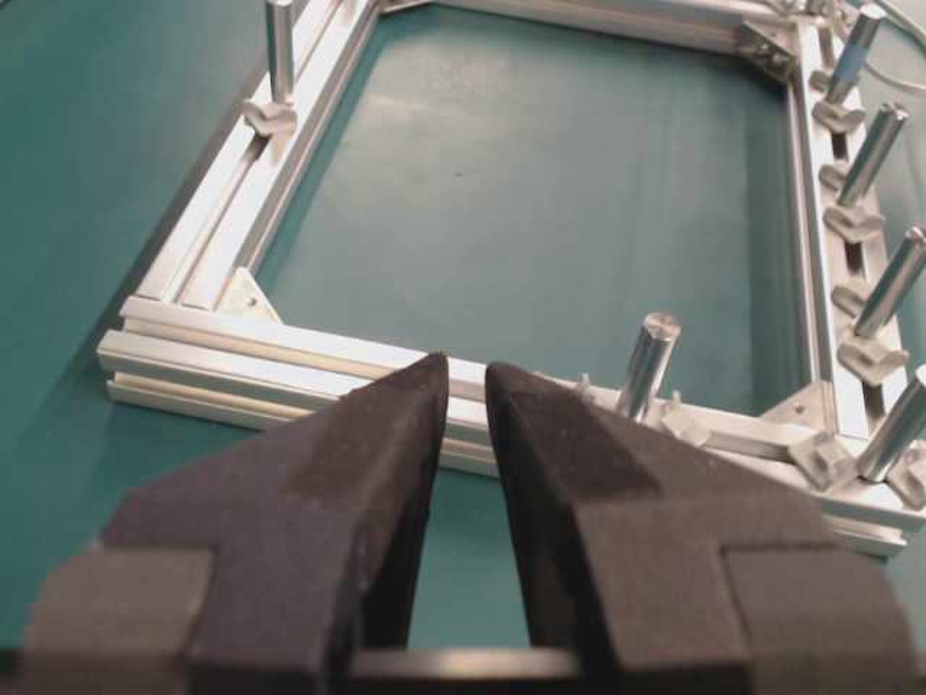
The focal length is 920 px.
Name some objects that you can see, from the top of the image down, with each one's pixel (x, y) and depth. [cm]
1. metal peg: [274, 44]; 41.8 cm
2. metal peg: [854, 55]; 46.9 cm
3. metal peg: [889, 120]; 39.6 cm
4. metal peg: [907, 262]; 34.9 cm
5. aluminum profile frame: [177, 348]; 34.7 cm
6. metal peg: [650, 358]; 30.6 cm
7. metal peg: [907, 417]; 31.3 cm

